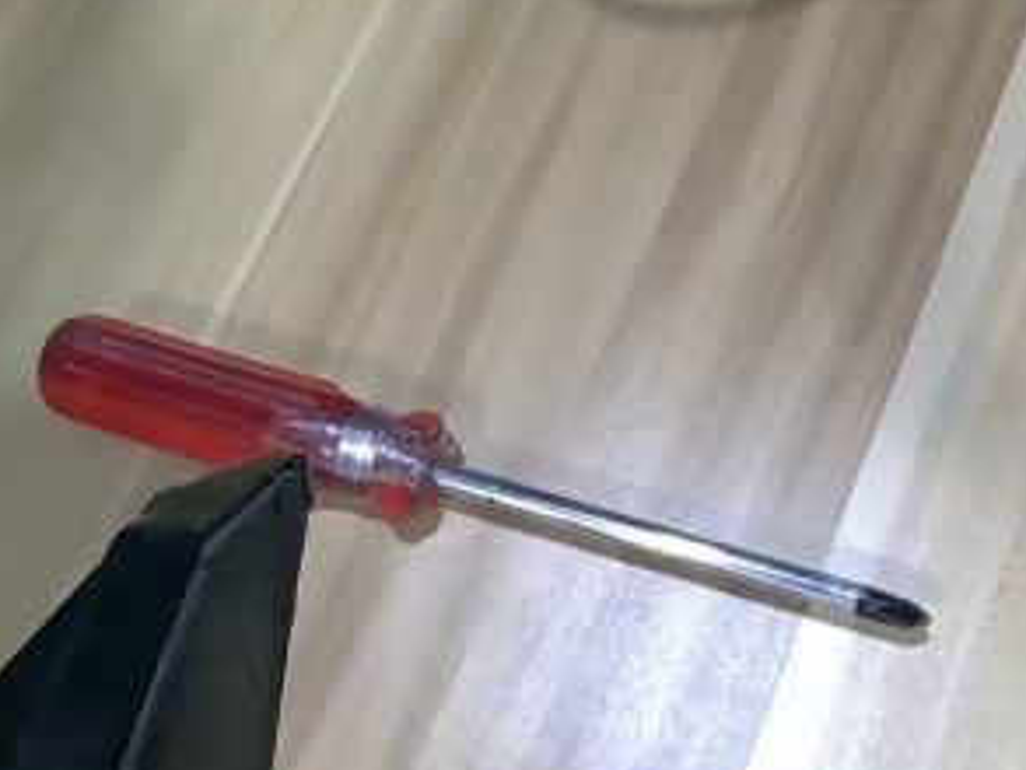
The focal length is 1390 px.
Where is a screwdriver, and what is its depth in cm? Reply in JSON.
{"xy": [204, 404], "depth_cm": 27.4}
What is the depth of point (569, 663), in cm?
26.2
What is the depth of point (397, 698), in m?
0.265
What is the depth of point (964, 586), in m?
0.255
